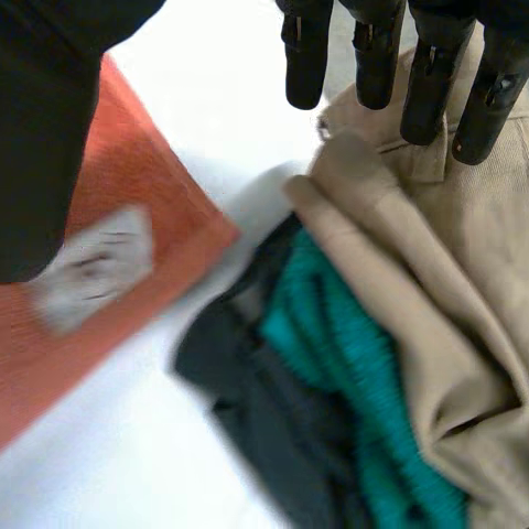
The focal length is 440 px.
Tell me the distance from the camera to the white care label at (96,266).
[1] 28.9cm [2] 61.0cm [3] 19.9cm [4] 42.0cm
3
How wide does the white care label at (96,266) measure?
[1] 3.4cm [2] 1.8cm
1
